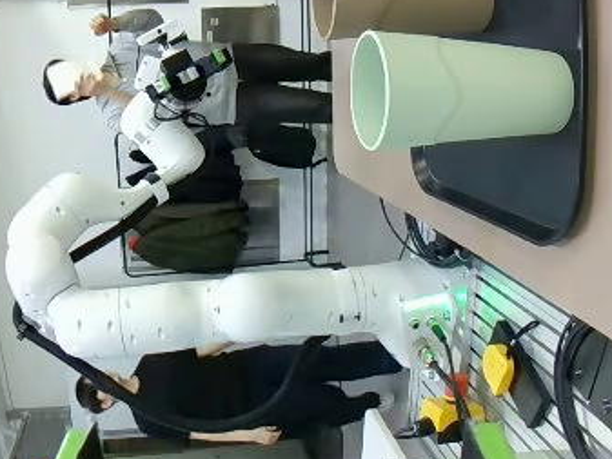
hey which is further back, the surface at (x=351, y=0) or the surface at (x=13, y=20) surface at (x=13, y=20)
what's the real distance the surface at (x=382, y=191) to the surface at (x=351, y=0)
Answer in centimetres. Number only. 44.2
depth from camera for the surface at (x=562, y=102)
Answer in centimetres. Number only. 47.4
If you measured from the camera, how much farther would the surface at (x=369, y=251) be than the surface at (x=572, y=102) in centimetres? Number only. 340.4
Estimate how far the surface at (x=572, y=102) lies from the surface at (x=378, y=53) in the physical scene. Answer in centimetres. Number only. 15.6
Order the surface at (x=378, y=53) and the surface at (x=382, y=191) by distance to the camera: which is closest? surface at (x=378, y=53)
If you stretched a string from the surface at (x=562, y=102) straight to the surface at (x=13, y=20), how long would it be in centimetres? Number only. 471.7
